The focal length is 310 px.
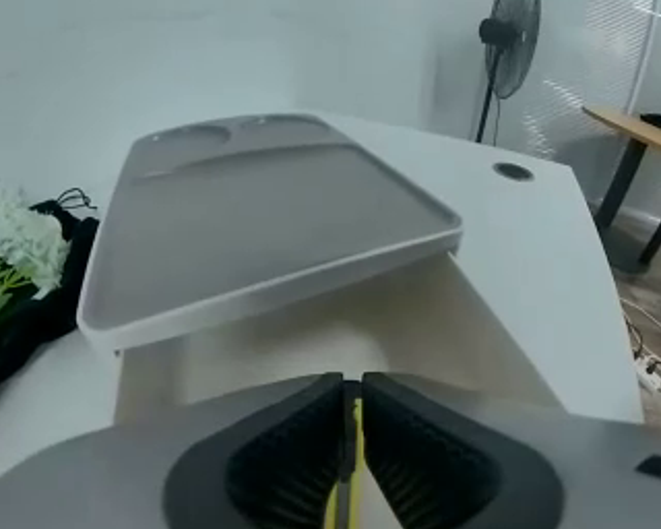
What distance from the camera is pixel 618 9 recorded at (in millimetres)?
1019

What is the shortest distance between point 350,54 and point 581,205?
77.5 cm

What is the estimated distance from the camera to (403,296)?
0.23m

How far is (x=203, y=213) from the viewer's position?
18.3 centimetres

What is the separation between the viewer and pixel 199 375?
0.630ft

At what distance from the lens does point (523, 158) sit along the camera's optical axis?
1.626 ft

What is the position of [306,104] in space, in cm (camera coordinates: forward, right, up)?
(73.7, -6.7, 41.0)

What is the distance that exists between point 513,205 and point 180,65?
532mm

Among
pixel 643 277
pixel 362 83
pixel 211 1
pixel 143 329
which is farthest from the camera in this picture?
pixel 643 277

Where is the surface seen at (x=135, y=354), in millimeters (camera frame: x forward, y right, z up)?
(136, -92, -44)

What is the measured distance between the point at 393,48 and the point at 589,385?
1268 millimetres

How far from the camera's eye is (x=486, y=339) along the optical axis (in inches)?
6.06

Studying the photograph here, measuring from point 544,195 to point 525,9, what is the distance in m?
1.74

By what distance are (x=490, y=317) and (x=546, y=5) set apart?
224.7 centimetres

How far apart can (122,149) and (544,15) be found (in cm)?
224.2

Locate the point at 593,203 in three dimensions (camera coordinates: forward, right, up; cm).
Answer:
(167.1, 178.4, 37.1)

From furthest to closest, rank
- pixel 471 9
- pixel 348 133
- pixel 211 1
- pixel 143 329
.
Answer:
pixel 471 9, pixel 348 133, pixel 211 1, pixel 143 329

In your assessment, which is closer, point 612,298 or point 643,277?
point 612,298

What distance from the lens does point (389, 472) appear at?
0.10 m

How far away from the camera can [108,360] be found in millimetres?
121

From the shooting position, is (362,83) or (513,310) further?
(362,83)

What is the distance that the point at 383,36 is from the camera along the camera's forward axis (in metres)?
0.93

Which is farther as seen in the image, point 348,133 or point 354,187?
point 348,133
